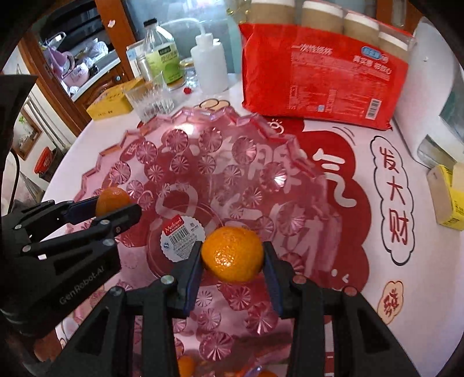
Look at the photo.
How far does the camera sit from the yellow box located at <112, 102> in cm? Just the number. 30.7
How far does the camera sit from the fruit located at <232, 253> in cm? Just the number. 9.7
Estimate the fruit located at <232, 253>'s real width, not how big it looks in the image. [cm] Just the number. 3.8
